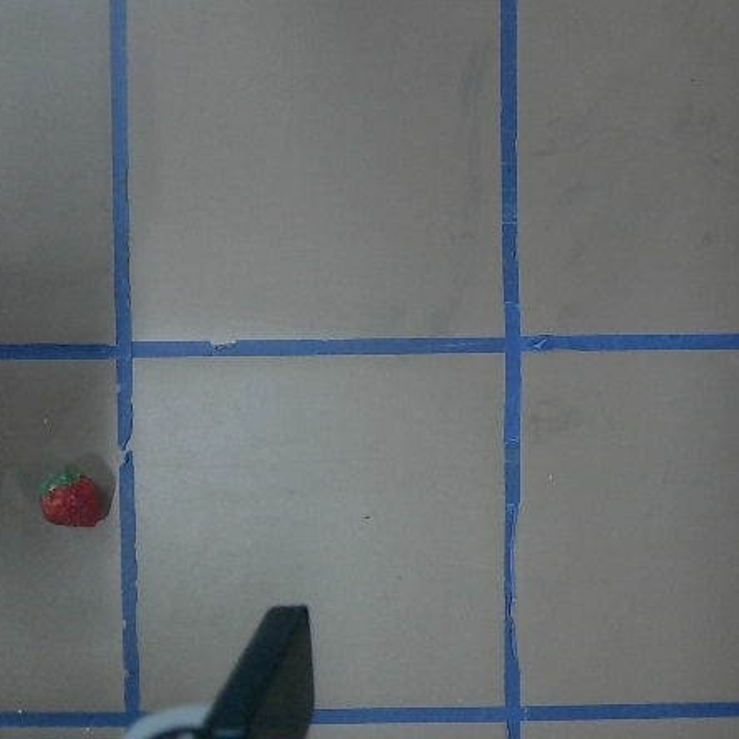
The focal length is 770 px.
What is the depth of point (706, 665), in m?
0.499
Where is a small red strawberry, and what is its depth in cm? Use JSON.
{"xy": [72, 502], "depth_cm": 46.3}
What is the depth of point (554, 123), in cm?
48.3
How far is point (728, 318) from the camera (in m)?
0.490
